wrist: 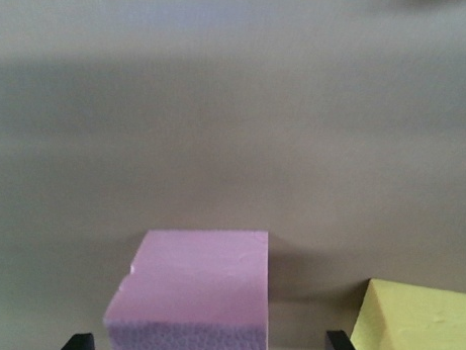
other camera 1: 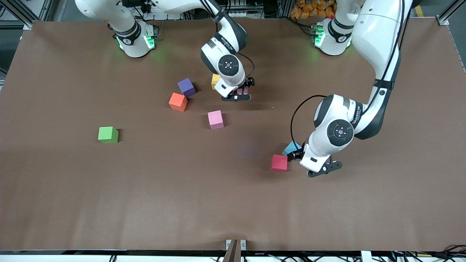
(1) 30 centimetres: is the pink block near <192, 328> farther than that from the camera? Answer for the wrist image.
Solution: No.
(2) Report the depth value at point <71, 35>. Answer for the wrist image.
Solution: About 16.3 centimetres.
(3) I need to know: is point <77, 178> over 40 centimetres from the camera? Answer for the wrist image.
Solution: No.
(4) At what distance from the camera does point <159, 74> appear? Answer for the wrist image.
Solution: About 16.5 centimetres.
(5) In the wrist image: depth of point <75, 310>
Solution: About 22.2 centimetres.
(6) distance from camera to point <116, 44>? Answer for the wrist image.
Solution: About 16.3 centimetres.
